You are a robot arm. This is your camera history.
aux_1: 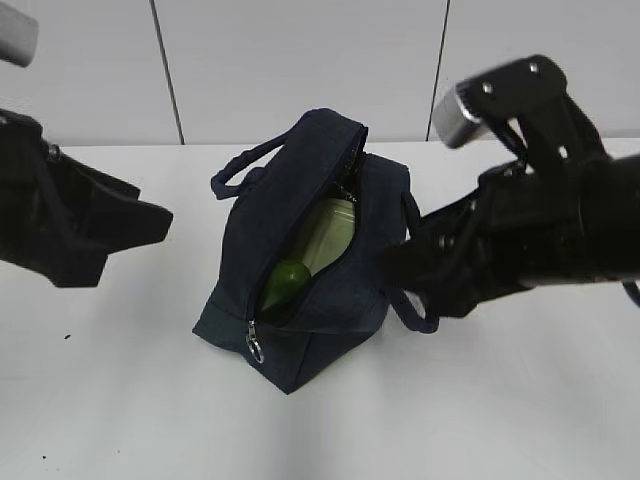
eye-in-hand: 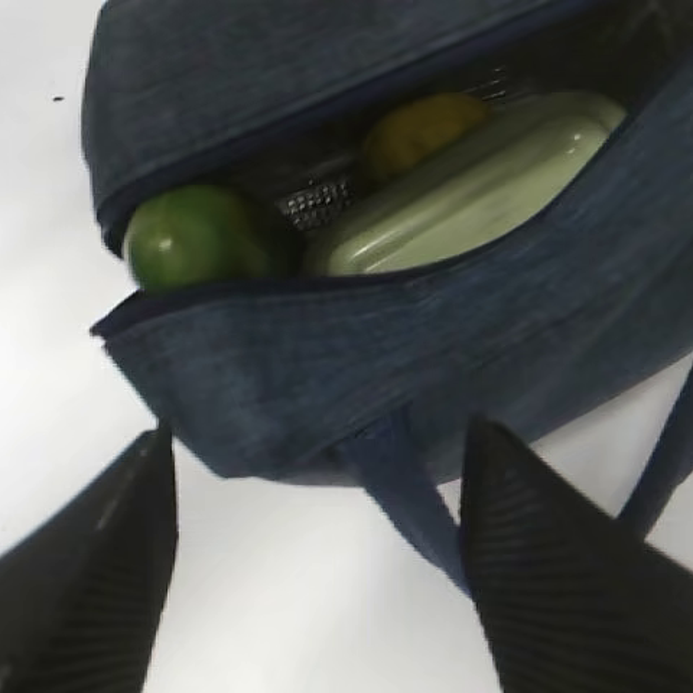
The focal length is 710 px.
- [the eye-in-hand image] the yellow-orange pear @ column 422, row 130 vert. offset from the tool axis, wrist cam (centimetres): 2 up
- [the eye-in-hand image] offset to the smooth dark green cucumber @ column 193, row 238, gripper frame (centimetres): 3 to the left, 2 up and 8 forward
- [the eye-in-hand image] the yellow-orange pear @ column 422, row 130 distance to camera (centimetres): 32
